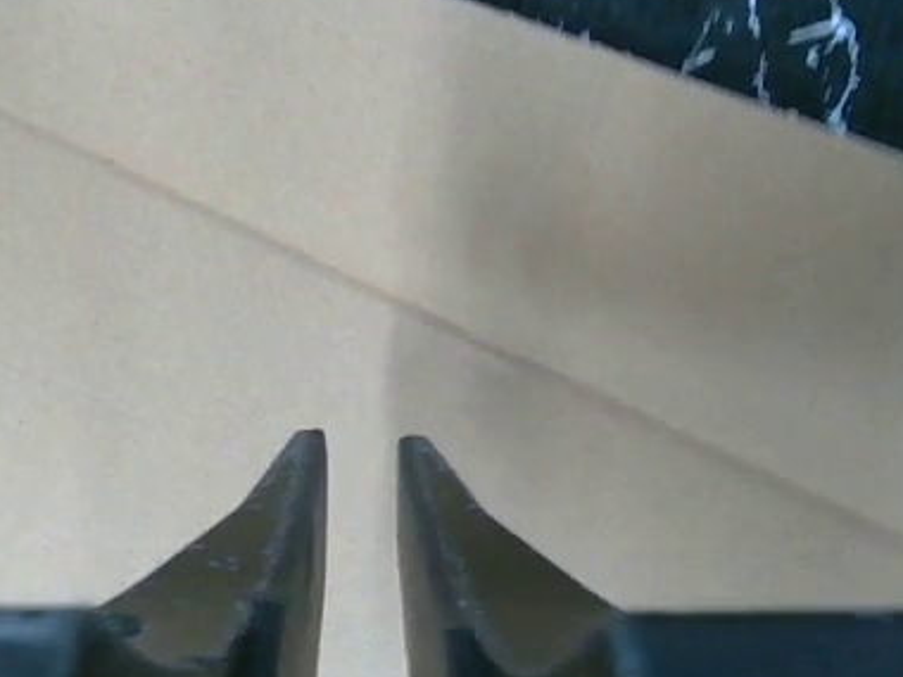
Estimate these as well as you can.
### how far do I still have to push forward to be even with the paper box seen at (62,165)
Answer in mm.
88

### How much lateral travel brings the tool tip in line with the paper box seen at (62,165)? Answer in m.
0.069 to the left

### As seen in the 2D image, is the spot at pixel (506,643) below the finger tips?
yes

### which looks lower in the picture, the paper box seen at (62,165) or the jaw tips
the jaw tips

